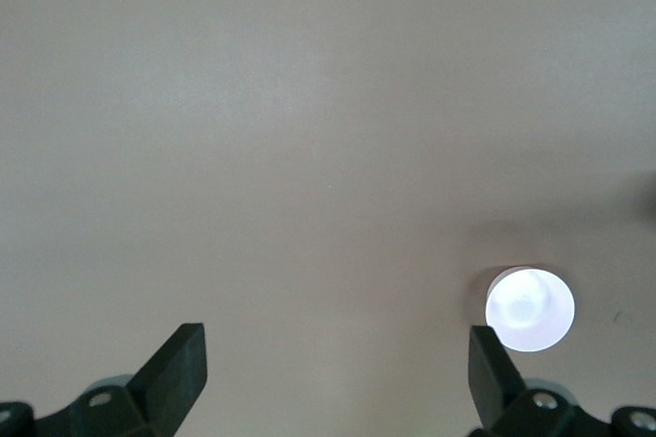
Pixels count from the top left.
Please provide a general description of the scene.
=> The photo shows a plain, greyish-beige surface viewed from a gripper-mounted camera. A round, pale object resembling a cup or bowl rests on the right side of the surface. Two dark gripper fingers extend into view from the bottom edge.
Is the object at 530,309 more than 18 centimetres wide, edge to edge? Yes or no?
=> no
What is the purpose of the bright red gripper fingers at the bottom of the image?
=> The gripper fingers are black, not red.
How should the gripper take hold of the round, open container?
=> It should grip the container gently by its rim or sides, keeping it upright.
